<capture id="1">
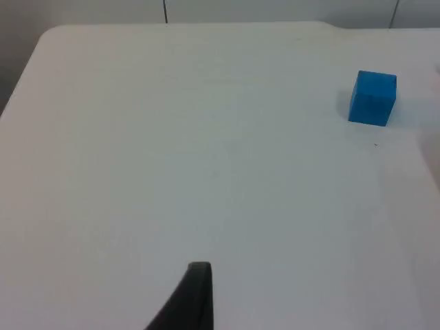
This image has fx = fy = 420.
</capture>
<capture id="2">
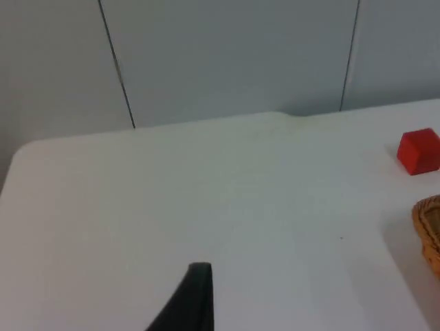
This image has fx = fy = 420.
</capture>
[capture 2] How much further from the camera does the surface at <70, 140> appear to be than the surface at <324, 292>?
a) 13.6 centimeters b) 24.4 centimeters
b
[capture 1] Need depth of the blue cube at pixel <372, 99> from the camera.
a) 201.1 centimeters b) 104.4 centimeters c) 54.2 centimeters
c
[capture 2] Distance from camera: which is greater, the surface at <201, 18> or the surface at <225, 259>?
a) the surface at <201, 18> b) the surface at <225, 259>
a
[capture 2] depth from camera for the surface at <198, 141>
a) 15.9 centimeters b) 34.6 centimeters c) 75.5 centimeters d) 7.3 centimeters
c
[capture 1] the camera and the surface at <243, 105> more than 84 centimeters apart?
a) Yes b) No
b
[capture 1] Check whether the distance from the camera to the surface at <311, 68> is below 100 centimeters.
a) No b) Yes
b
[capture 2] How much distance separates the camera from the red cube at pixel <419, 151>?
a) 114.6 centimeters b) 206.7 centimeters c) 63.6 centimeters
c
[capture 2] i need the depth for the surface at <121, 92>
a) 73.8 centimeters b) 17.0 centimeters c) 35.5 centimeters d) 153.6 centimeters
a
